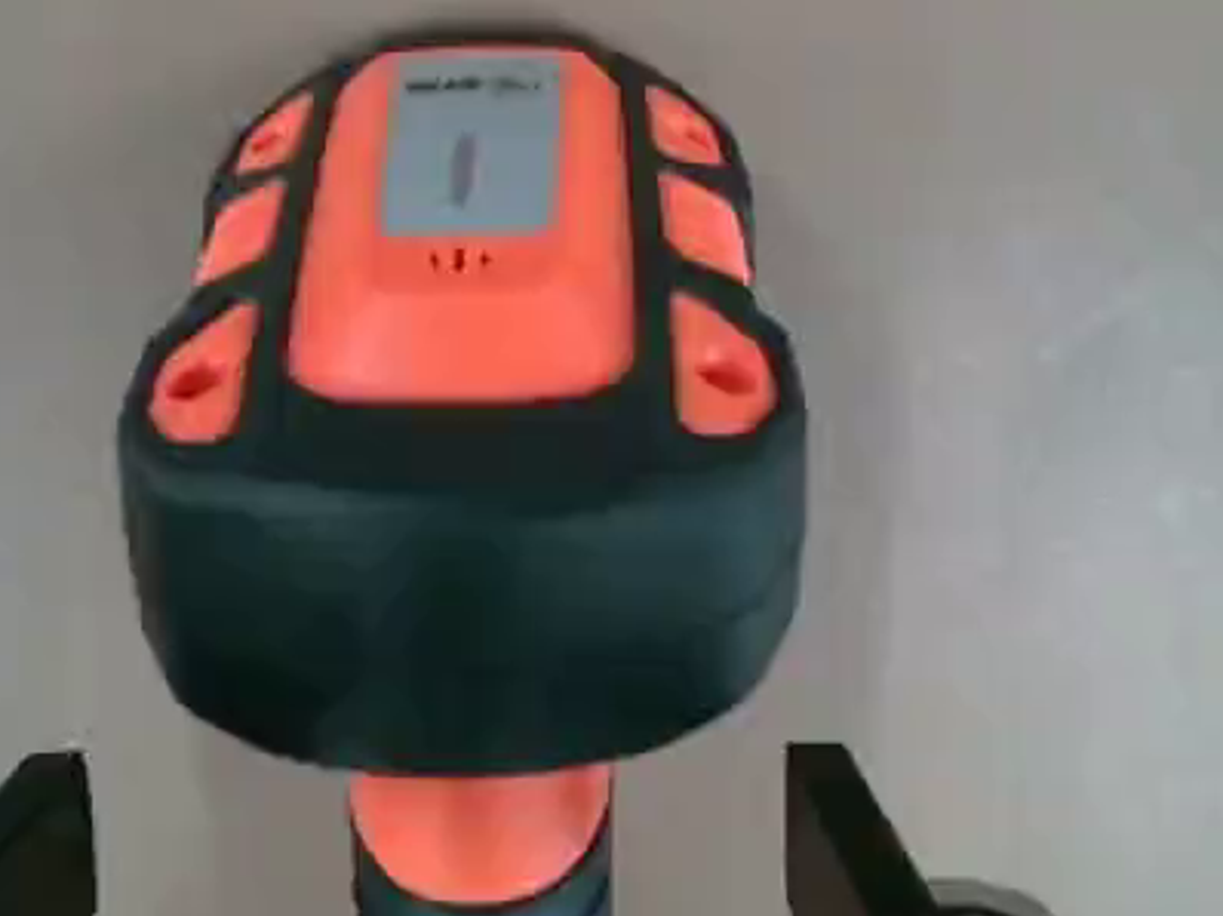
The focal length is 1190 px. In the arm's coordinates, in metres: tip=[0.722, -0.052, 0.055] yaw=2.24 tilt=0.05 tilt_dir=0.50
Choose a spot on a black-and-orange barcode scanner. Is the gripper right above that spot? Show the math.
Black-and-orange barcode scanner: pixel (459, 404)
Where the gripper would land: (448, 757)
Error right in the image ≈ 0.004 m
Error up in the image ≈ 0.055 m
Image right, in the arm's axes = (cos(yaw), sin(yaw)) = (cos(2.24), sin(2.24)) = (-0.620, 0.784)
Image up, in the arm's axes = (-sin(yaw), cos(yaw)) = (-0.784, -0.620)
Move = error right × image right + error up × image up = 0.004 × (-0.620, 0.784) + 0.055 × (-0.784, -0.620) = (-0.046, -0.031) m
New position = tip + move = (0.722, -0.052) + (-0.046, -0.031) = (0.676, -0.083) m
Distance to move = √((-0.046)² + (-0.031)²) = 0.055 m
Lined up (within 0.02 m)? 0.055 ≥ 0.02, so no
